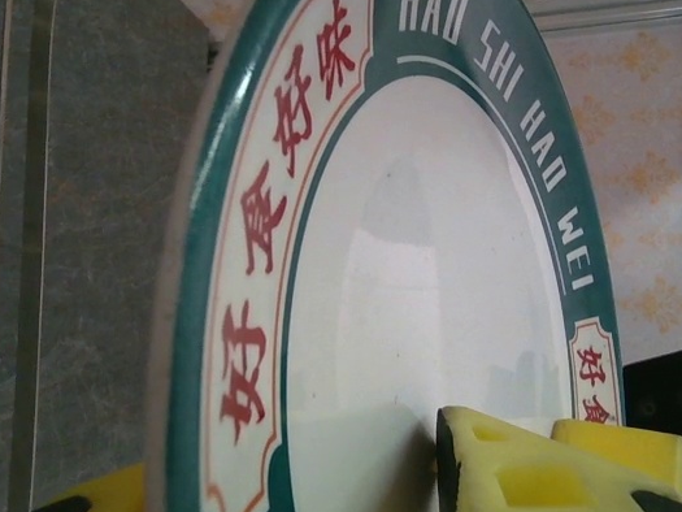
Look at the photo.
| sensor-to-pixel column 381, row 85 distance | 3.5 inches |
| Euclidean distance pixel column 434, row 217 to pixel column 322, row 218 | 1.8 inches |
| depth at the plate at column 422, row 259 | 4.4 inches |
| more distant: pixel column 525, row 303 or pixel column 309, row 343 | pixel column 525, row 303 |
